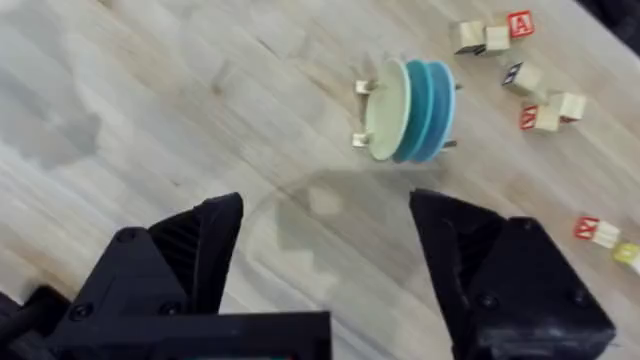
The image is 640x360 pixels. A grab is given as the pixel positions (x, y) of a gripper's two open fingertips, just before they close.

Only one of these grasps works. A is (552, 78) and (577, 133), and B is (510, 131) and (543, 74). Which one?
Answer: A

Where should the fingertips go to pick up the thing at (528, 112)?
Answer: [[533, 144], [563, 85]]

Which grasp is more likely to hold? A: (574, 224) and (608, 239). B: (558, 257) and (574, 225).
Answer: A

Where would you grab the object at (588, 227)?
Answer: [[582, 249], [601, 214]]

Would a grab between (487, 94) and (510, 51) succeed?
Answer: No

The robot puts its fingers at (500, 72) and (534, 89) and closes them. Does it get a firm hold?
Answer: Yes

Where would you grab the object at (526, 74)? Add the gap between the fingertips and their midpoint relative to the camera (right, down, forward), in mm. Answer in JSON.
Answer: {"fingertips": [[500, 99], [532, 61]], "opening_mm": 67, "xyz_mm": [255, -125, 486]}

